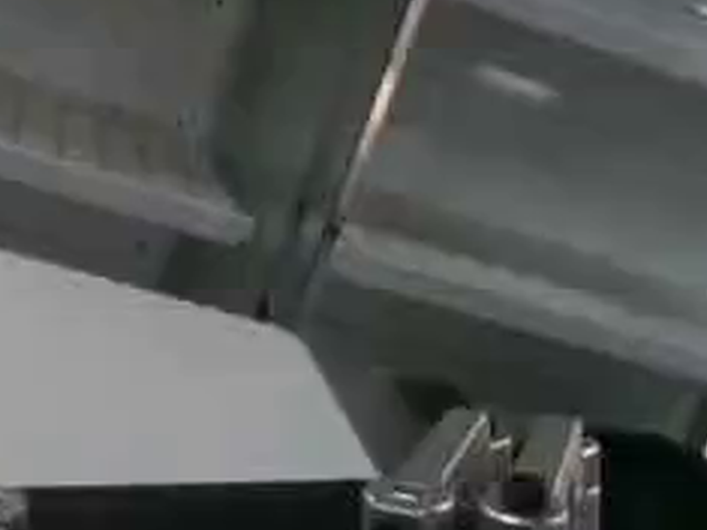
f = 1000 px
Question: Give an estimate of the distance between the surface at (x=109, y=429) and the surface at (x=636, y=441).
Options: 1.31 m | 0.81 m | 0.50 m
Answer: 1.31 m

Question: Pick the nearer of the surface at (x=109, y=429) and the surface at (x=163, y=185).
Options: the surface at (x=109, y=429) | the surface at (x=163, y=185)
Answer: the surface at (x=109, y=429)

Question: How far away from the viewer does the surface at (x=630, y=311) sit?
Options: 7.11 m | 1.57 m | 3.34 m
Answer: 1.57 m

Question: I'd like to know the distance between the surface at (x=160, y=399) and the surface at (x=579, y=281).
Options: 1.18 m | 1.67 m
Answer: 1.18 m

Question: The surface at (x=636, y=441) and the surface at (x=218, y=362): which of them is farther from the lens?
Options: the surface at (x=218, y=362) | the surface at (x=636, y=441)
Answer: the surface at (x=636, y=441)

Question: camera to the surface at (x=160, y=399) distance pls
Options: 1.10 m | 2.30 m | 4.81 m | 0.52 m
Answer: 0.52 m

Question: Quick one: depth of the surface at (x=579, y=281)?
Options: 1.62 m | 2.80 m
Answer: 1.62 m

